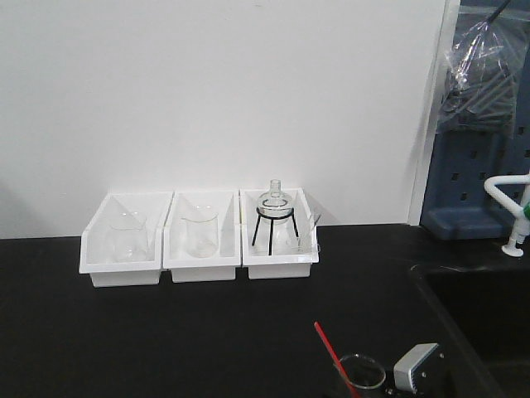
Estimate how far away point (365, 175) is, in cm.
101.1
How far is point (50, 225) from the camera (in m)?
1.002
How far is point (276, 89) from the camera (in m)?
0.913
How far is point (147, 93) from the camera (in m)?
0.895
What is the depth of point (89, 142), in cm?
93.4
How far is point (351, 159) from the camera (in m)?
0.988
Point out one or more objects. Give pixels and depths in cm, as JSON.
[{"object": "plastic bag of black pegs", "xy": [486, 51], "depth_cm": 86.9}, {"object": "small glass beaker right bin", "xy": [308, 232], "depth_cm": 83.8}, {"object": "round glass flask", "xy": [271, 203], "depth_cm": 88.8}, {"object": "blue-grey pegboard drying rack", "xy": [457, 206], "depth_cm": 104.6}, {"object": "white lab faucet green knobs", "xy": [508, 205], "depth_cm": 77.4}]
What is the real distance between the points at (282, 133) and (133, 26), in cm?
39.0
